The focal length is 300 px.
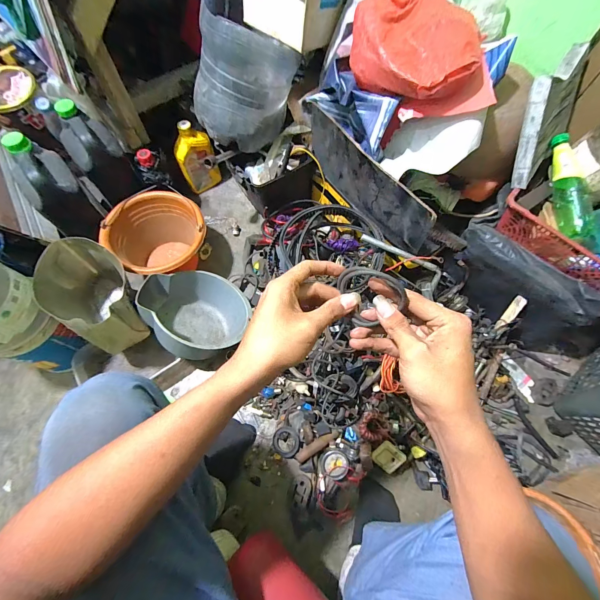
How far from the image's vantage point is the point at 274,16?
0.685 meters

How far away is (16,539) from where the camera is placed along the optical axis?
0.738 ft

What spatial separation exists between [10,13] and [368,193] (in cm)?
83.7

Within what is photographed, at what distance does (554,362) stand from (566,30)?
742 mm

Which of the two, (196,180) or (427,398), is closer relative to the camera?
(427,398)

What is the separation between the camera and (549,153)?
63.9cm

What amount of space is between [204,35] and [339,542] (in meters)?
1.121

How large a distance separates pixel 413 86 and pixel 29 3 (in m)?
0.734

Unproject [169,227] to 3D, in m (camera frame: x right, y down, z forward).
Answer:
(-0.394, -0.218, 0.902)

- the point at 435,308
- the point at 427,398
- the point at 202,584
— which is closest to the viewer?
the point at 427,398

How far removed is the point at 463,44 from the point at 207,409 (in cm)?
67.0

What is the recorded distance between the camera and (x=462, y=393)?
0.813 ft

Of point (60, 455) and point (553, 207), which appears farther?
point (553, 207)

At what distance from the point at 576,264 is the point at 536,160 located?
0.753 ft

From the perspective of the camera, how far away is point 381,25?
1.713 feet

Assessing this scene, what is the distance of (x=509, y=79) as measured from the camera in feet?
1.930

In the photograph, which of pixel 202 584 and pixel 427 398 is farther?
pixel 202 584

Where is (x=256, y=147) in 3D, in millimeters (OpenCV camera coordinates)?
(-120, -415, 816)

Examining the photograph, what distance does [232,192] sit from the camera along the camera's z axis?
3.399ft

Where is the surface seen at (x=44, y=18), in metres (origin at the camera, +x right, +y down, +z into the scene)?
(-0.486, -0.536, 0.569)

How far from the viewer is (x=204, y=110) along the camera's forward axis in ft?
2.455

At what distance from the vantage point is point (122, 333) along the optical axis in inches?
26.17

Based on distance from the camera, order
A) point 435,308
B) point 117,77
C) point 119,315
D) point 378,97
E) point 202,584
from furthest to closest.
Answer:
point 117,77 → point 119,315 → point 378,97 → point 202,584 → point 435,308
